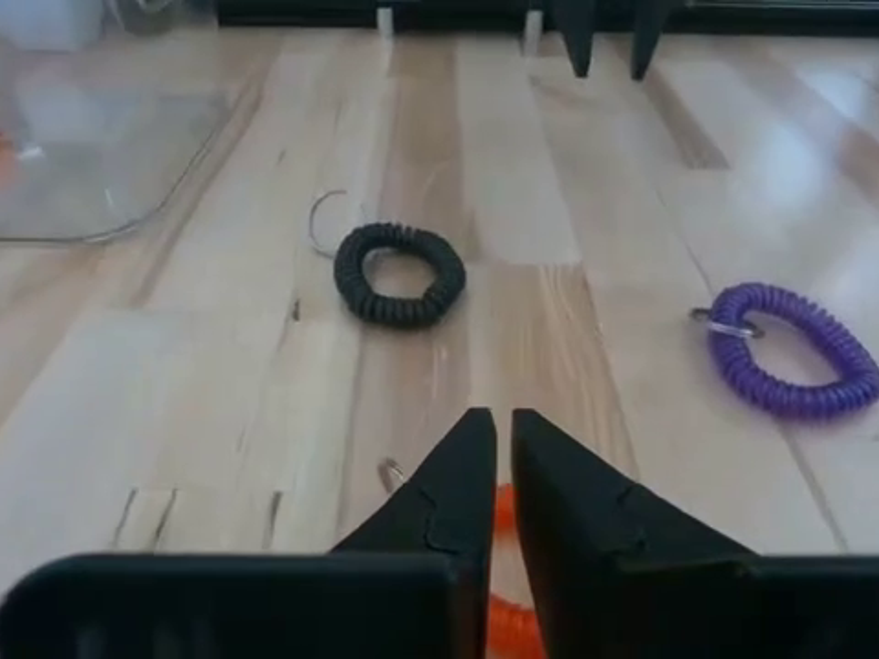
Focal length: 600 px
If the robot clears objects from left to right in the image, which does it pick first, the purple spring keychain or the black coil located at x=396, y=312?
the black coil
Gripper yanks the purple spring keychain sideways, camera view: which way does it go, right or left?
left
